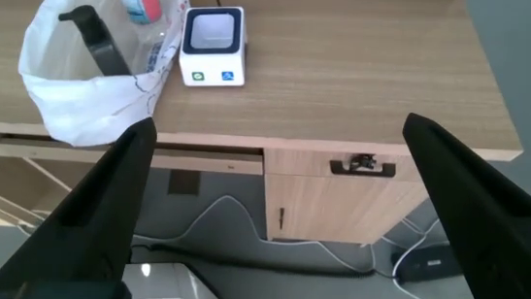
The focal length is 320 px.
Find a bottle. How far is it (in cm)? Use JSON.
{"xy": [100, 43], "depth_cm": 42.7}
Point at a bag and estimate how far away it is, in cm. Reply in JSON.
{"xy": [91, 104], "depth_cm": 40.4}
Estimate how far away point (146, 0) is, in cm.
49.5
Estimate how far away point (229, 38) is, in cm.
47.7
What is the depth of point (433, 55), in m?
0.535
